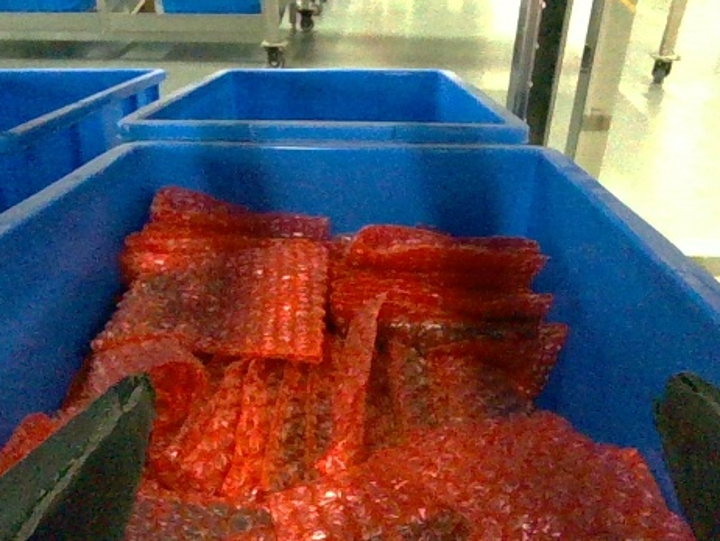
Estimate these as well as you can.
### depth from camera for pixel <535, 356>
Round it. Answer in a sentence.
It's 0.41 m away.

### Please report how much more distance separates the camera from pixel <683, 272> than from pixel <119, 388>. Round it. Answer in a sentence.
Pixel <683, 272> is farther by 0.19 m.

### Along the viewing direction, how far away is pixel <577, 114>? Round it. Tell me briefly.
0.76 m, roughly.

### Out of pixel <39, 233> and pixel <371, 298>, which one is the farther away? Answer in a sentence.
Pixel <371, 298> is farther.

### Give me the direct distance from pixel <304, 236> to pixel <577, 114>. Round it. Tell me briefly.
About 0.46 m.

